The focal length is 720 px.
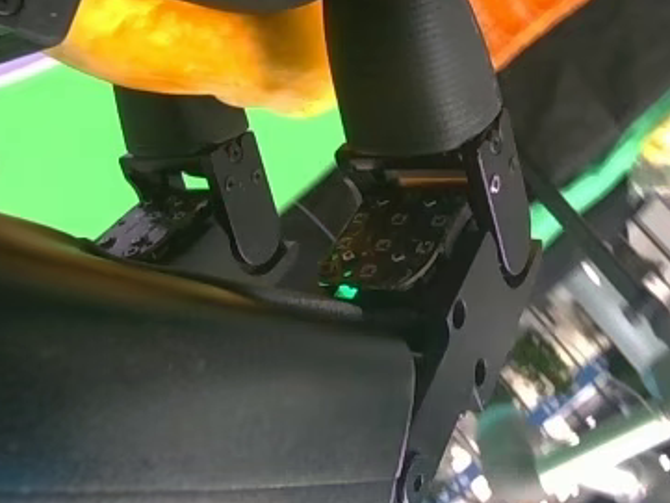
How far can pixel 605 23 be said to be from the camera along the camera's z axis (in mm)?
825

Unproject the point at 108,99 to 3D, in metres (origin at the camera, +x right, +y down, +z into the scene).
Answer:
(-0.107, -0.073, 0.351)

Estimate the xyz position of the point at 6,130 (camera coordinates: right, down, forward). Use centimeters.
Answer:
(-14.1, -5.3, 32.4)

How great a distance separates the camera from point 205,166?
0.132 meters

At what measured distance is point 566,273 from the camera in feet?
3.641

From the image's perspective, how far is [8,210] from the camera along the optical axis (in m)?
0.367

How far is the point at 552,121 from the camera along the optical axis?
0.832 m

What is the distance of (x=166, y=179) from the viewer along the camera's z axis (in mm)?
136

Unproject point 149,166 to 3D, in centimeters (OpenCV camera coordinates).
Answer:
(-3.4, -1.6, 13.5)

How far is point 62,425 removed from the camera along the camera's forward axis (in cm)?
5.5

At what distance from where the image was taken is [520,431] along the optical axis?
1.367 m

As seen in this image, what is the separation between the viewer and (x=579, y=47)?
0.831 meters
